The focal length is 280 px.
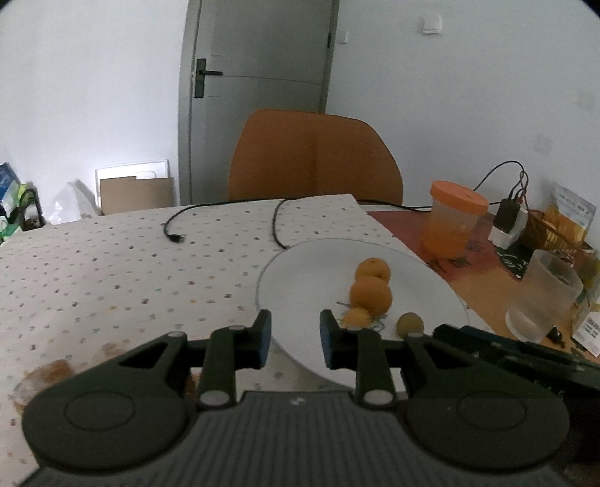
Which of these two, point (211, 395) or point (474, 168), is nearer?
point (211, 395)

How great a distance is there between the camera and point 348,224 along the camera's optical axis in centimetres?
45.8

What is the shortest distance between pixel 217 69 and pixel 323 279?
145.7 cm

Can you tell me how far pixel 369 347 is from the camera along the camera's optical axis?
3.45 inches

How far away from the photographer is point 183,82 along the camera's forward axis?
47.26 inches

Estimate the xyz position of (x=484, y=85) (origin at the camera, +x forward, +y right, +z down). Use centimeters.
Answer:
(62.1, 59.0, -52.5)

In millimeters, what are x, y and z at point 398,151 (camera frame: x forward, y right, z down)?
(1085, 422, -426)

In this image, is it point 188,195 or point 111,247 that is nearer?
point 111,247

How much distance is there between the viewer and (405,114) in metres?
0.993

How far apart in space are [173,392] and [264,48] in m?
1.680

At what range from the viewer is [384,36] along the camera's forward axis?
38.07 inches

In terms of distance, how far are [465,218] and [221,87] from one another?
4.700ft

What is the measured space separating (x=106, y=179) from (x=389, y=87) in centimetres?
153.8

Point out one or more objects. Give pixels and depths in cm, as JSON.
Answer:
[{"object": "shallow plate", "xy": [300, 277], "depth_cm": 28.4}]

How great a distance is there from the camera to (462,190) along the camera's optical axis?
1.283 feet

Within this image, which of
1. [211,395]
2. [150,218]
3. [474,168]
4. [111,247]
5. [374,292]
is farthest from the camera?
[474,168]

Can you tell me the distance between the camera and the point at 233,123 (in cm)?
143.3

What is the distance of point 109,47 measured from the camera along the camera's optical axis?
0.920 metres
